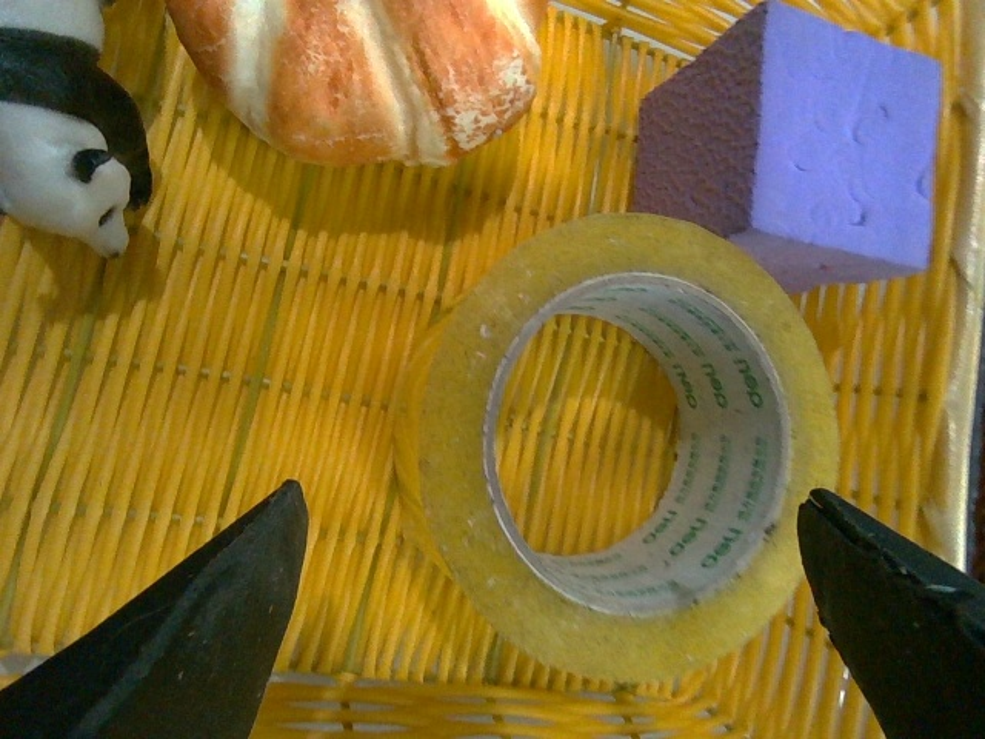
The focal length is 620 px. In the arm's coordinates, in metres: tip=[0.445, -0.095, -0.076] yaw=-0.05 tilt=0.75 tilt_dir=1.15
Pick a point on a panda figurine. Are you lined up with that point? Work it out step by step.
Panda figurine: pixel (70, 147)
Spot straight below the gripper: (479, 500)
Gap right in the picture ≈ -0.088 m
Gap up in the picture ≈ 0.072 m
Picture right, in the arm's axes = (cos(yaw), sin(yaw)) = (cos(-0.05), sin(-0.05)) = (0.999, -0.050)
Picture up, in the arm's axes = (-sin(yaw), cos(yaw)) = (0.050, 0.999)
Move = gap right × picture right + gap up × picture up = -0.088 × (0.999, -0.050) + 0.072 × (0.050, 0.999) = (-0.084, 0.076) m
New position = tip + move = (0.445, -0.095) + (-0.084, 0.076) = (0.361, -0.019) m
Distance to move = √((-0.084)² + 0.076²) = 0.113 m
Lined up (within 0.02 m)? 0.113 ≥ 0.02, so no
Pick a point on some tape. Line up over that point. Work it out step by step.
Tape: pixel (447, 462)
Spot straight below the gripper: (479, 500)
Gap right in the picture ≈ -0.007 m
Gap up in the picture ≈ 0.009 m
Picture right, in the arm's axes = (cos(yaw), sin(yaw)) = (cos(-0.05), sin(-0.05)) = (0.999, -0.050)
Picture up, in the arm's axes = (-sin(yaw), cos(yaw)) = (0.050, 0.999)
Move = gap right × picture right + gap up × picture up = -0.007 × (0.999, -0.050) + 0.009 × (0.050, 0.999) = (-0.007, 0.009) m
New position = tip + move = (0.445, -0.095) + (-0.007, 0.009) = (0.438, -0.086) m
Distance to move = √((-0.007)² + 0.009²) = 0.011 m
Lined up before the move (within 0.02 m)? 0.011 < 0.02, so yes
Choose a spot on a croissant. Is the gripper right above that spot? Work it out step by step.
Croissant: pixel (362, 70)
Spot straight below the gripper: (479, 500)
Gap right in the picture ≈ -0.031 m
Gap up in the picture ≈ 0.097 m
Picture right, in the arm's axes = (cos(yaw), sin(yaw)) = (cos(-0.05), sin(-0.05)) = (0.999, -0.050)
Picture up, in the arm's axes = (-sin(yaw), cos(yaw)) = (0.050, 0.999)
Move = gap right × picture right + gap up × picture up = -0.031 × (0.999, -0.050) + 0.097 × (0.050, 0.999) = (-0.026, 0.098) m
New position = tip + move = (0.445, -0.095) + (-0.026, 0.098) = (0.419, 0.003) m
Distance to move = √((-0.026)² + 0.098²) = 0.101 m
Lined up (within 0.02 m)? 0.101 ≥ 0.02, so no
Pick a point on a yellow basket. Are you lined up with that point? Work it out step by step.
Yellow basket: pixel (185, 401)
Spot straight below the gripper: (479, 500)
Gap right in the picture ≈ -0.066 m
Gap up in the picture ≈ 0.024 m
Picture right, in the arm's axes = (cos(yaw), sin(yaw)) = (cos(-0.05), sin(-0.05)) = (0.999, -0.050)
Picture up, in the arm's axes = (-sin(yaw), cos(yaw)) = (0.050, 0.999)
Move = gap right × picture right + gap up × picture up = -0.066 × (0.999, -0.050) + 0.024 × (0.050, 0.999) = (-0.065, 0.027) m
New position = tip + move = (0.445, -0.095) + (-0.065, 0.027) = (0.380, -0.068) m
Distance to move = √((-0.065)² + 0.027²) = 0.070 m
Lined up (within 0.02 m)? 0.070 ≥ 0.02, so no
